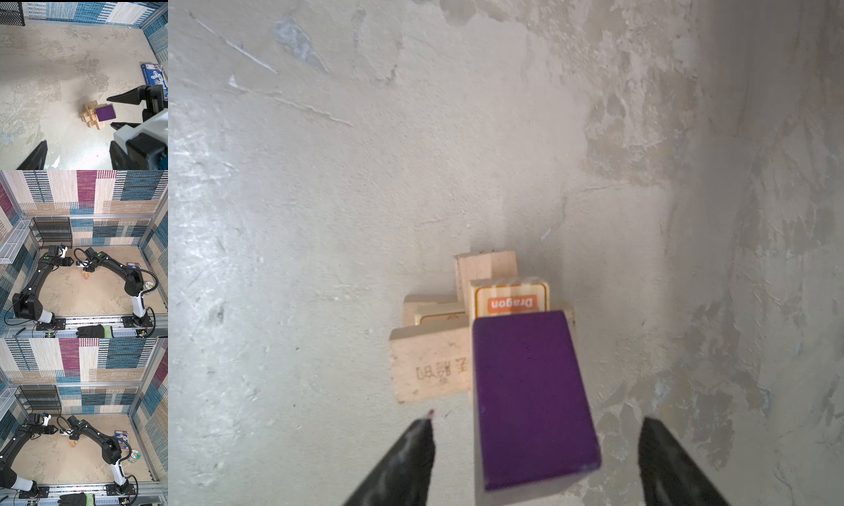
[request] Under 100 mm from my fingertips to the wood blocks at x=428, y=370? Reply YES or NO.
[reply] YES
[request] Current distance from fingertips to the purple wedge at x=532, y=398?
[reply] 13 mm
